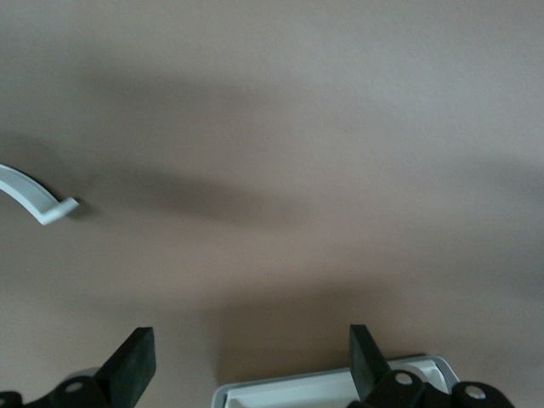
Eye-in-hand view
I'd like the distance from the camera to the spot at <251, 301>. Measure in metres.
0.360 metres
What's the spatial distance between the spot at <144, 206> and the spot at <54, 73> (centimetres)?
13.2 centimetres
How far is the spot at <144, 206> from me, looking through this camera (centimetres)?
31.5 centimetres
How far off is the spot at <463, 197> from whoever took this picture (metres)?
0.330 metres
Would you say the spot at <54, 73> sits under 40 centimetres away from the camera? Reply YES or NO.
YES
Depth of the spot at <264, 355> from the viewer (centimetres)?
38.9 centimetres
